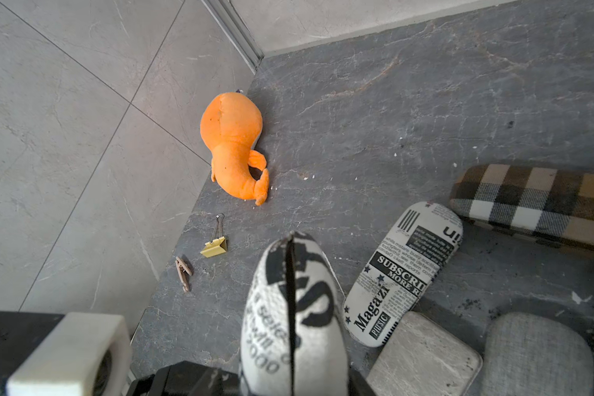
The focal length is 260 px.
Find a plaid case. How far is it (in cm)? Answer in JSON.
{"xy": [498, 194], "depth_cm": 24.1}
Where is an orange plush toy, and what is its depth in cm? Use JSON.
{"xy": [230, 120], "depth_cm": 46.5}
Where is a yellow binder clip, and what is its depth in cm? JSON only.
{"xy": [215, 247], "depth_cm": 47.2}
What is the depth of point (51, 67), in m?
0.418
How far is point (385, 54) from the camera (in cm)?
42.0
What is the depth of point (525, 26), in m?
0.314
